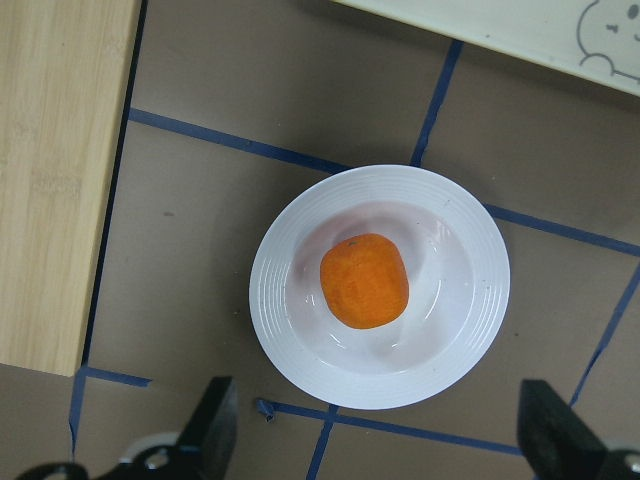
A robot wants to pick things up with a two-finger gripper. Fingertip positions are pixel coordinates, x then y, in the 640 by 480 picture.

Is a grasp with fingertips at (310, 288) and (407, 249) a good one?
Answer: Yes

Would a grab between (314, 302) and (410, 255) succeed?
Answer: Yes

